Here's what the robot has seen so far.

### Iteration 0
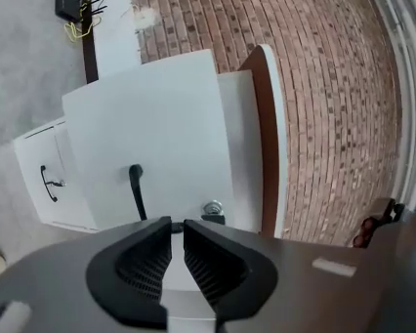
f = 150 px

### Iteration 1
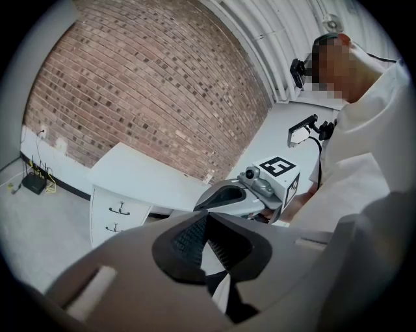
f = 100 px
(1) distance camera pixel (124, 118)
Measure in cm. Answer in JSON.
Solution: {"result_cm": 61.1}
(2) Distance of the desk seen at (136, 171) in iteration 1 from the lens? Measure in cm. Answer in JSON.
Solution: {"result_cm": 52.7}
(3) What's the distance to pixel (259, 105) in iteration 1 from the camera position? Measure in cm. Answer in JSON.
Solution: {"result_cm": 128.4}
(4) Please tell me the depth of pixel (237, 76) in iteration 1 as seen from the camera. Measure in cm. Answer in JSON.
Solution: {"result_cm": 91.4}
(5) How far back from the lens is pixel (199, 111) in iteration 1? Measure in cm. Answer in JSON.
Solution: {"result_cm": 90.9}
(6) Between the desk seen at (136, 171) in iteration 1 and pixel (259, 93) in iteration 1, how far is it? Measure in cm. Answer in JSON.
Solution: {"result_cm": 179.0}
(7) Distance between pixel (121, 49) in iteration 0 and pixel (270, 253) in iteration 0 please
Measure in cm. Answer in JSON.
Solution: {"result_cm": 95.4}
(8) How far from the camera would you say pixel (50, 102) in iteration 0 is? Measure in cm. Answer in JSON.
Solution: {"result_cm": 36.4}
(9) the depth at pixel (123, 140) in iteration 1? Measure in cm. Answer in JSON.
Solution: {"result_cm": 67.1}
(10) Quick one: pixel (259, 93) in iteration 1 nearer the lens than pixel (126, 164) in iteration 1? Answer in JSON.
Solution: {"result": false}
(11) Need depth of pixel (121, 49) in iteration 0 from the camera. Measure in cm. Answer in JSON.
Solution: {"result_cm": 55.2}
